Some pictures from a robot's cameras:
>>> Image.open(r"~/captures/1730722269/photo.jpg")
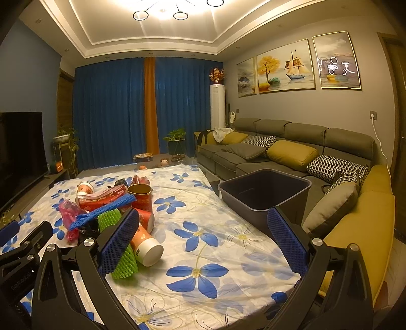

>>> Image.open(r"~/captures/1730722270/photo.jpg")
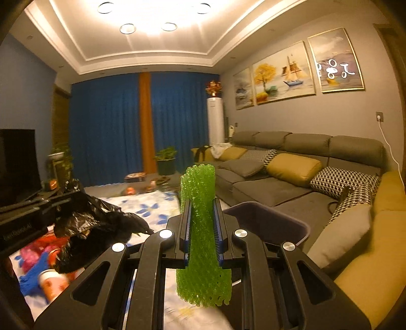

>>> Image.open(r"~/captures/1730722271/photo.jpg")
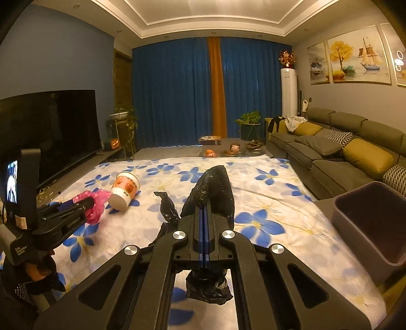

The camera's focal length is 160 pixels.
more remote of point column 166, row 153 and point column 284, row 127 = point column 166, row 153
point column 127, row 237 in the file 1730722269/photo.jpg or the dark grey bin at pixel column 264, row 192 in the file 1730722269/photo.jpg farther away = dark grey bin at pixel column 264, row 192 in the file 1730722269/photo.jpg
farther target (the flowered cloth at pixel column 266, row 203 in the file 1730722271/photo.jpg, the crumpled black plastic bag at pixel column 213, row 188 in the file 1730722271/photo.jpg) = flowered cloth
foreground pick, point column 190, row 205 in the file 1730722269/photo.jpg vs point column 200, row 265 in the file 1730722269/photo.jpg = point column 200, row 265 in the file 1730722269/photo.jpg
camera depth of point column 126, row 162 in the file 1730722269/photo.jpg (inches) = 124
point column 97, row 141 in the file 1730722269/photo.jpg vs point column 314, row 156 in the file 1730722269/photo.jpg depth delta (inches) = 58
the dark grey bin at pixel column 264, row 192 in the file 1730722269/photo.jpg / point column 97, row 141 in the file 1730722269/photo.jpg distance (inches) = 134
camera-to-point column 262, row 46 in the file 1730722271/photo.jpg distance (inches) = 96
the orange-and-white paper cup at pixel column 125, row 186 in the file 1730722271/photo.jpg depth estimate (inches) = 13
